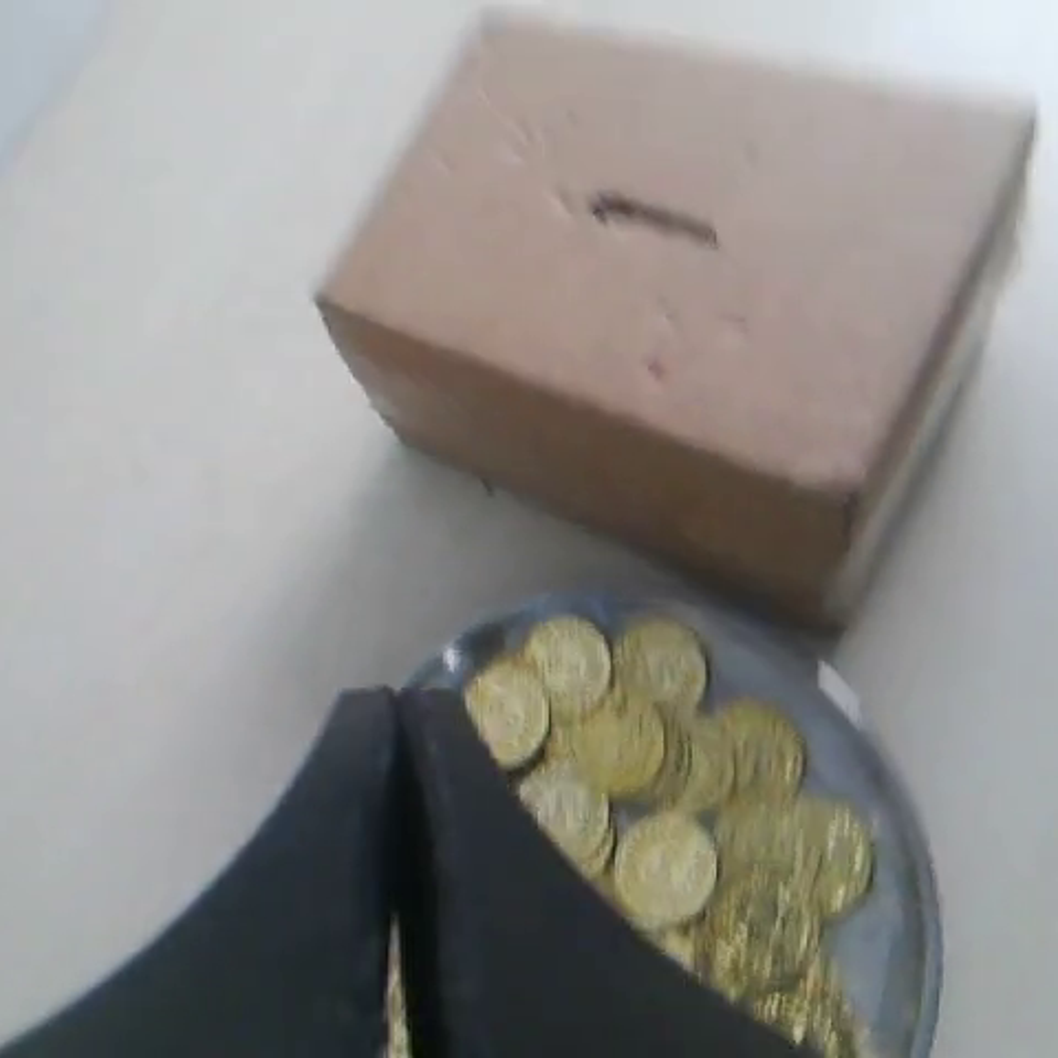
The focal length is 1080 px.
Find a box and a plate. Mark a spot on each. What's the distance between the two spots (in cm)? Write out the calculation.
Box: pixel (673, 287), depth ~ 34.0 cm
Plate: pixel (889, 953), depth ~ 33.0 cm
Difference across the image ~ 21.2 cm
Depth difference = 34.0 - 33.0 = 1.0 cm
Total distance = sqrt(difference across the image**2 + depth difference**2) = sqrt(21.2**2 + 1.0**2) = 21.2 cm
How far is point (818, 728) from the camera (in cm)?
36.5
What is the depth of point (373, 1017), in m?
0.061
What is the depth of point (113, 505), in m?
0.520
